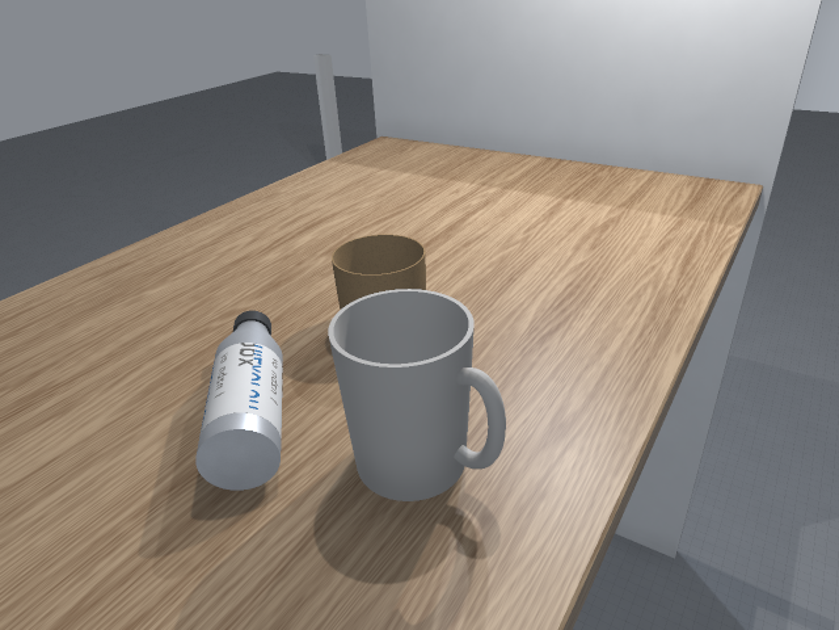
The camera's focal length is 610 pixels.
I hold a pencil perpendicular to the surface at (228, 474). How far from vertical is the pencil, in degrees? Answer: 90
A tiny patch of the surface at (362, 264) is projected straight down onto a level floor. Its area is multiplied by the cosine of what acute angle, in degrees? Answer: 88
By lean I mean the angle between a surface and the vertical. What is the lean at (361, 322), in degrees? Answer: 3
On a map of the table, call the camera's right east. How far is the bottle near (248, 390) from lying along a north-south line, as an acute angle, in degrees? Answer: 9
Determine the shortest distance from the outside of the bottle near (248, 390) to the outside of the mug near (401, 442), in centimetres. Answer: 4
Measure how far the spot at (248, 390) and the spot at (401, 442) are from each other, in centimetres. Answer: 11
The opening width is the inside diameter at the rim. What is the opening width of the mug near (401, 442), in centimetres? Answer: 8
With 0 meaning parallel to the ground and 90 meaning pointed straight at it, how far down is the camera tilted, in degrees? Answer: 31
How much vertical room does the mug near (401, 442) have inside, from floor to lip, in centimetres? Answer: 10
